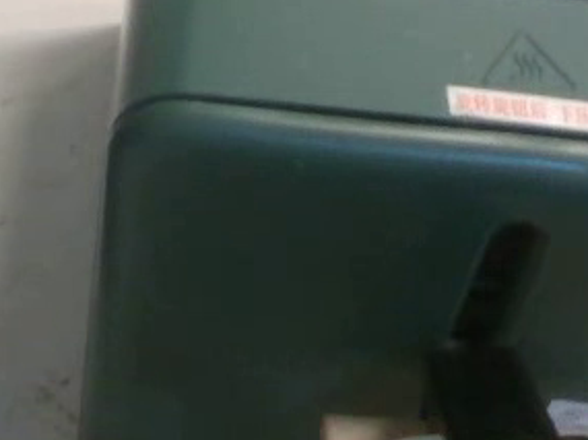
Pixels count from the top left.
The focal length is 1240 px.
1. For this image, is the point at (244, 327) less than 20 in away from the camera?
yes
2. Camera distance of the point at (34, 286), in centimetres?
Depth: 34.3 cm.
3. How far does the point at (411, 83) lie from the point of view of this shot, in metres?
Close to 0.186 m.
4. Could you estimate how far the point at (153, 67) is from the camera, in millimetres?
Approximately 183 mm.
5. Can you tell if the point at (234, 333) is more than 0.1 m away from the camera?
yes
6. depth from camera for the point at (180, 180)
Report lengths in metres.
Looks like 0.181 m.
